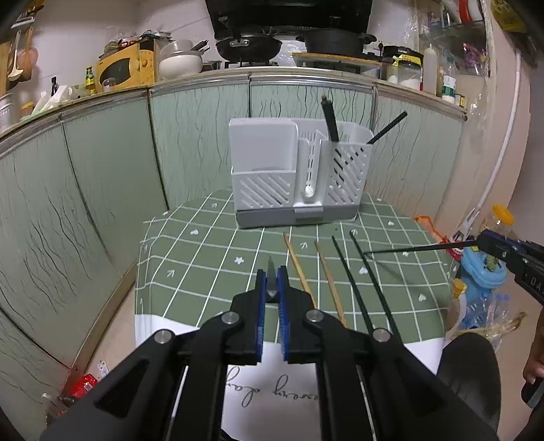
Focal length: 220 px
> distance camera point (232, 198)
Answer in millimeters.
It's roughly 484 mm from the lens.
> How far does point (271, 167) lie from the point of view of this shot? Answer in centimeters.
Roughly 34.5 cm.
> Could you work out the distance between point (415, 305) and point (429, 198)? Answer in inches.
29.9 in or so.
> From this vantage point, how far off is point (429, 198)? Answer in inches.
Around 30.5 in.
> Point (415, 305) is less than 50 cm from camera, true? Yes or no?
Yes
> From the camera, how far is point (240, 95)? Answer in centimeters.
It's about 68.2 cm away.
